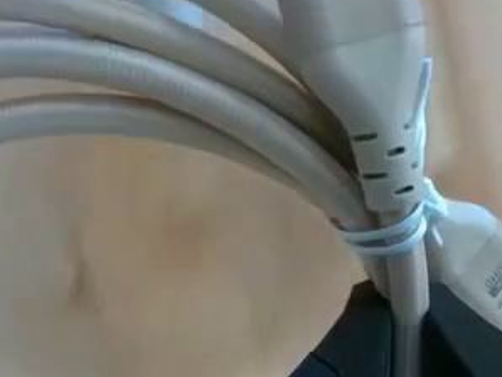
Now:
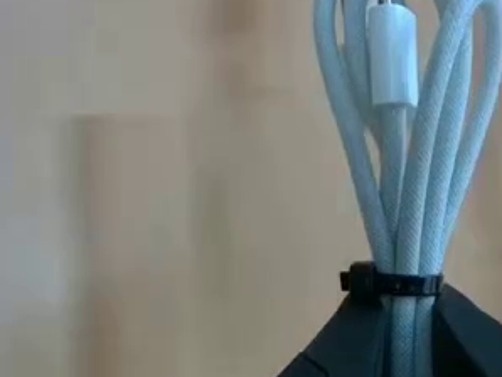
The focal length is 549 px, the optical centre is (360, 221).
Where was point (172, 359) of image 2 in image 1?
out of view
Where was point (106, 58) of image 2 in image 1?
out of view
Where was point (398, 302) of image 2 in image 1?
moved
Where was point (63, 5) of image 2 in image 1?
out of view
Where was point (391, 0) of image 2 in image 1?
moved
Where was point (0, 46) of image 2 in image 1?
out of view
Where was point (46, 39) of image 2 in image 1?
out of view
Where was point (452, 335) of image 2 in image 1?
on the gripper
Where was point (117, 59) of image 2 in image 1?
out of view
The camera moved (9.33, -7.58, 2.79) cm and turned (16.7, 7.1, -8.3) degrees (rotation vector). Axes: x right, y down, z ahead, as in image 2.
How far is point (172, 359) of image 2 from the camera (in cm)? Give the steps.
In image 1: out of view, so can't triangulate
Depth by eye ~ 19.0 cm
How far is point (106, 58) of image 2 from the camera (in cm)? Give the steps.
In image 1: out of view, so can't triangulate
Depth by eye ~ 19.2 cm
